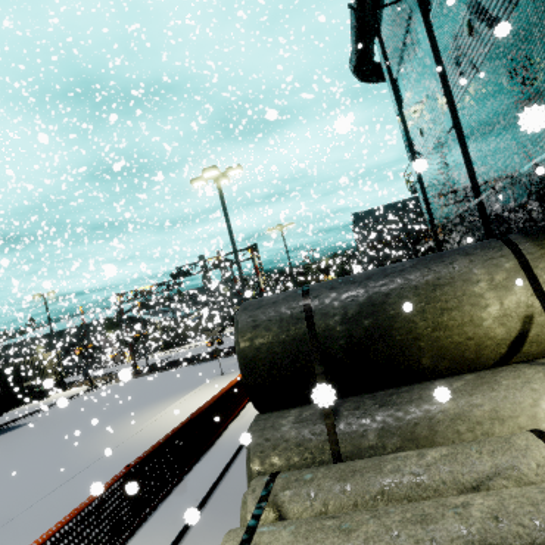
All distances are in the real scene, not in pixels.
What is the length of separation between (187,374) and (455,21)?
95.5 ft

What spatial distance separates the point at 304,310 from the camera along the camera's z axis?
7.48 metres

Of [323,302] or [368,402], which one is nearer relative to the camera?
[368,402]

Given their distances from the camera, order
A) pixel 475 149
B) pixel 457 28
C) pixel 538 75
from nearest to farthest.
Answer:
pixel 538 75 → pixel 457 28 → pixel 475 149

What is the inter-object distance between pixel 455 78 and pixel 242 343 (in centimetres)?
1135

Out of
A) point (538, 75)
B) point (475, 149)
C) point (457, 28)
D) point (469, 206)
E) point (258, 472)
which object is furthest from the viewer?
point (469, 206)

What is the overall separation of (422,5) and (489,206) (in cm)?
676

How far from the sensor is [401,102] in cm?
2314

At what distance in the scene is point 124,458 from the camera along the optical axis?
13.8m

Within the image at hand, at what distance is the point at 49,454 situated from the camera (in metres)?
18.3

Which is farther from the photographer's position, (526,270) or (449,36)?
(449,36)

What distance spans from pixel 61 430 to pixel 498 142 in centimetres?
2300

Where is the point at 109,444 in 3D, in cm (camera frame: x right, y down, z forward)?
(-627, 658, 1762)

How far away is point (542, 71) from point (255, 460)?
8.81m

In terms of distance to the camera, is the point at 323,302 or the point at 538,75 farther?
the point at 538,75

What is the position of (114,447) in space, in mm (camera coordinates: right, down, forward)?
(-5405, 5923, 15608)

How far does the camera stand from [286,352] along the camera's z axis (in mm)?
7298

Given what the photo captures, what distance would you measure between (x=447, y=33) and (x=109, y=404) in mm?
26549

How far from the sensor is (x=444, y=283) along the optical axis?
7.11m

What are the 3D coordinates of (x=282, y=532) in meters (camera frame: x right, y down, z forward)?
(0.06, 2.00, 3.62)

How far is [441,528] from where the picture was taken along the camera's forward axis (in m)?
3.30

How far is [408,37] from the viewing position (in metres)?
19.0

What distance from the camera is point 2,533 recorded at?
9.86m
